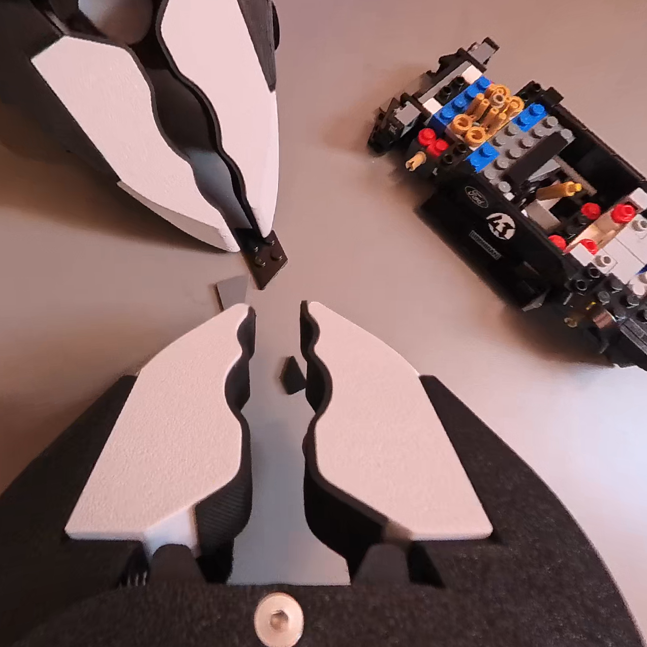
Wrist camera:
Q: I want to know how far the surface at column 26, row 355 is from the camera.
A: 15.9 cm.
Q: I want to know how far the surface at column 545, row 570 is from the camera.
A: 6.1 cm.
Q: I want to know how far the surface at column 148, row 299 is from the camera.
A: 17.2 cm.
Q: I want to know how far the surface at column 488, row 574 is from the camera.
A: 6.0 cm.
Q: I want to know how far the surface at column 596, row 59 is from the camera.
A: 23.7 cm.
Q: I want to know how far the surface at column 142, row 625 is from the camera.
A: 4.6 cm.
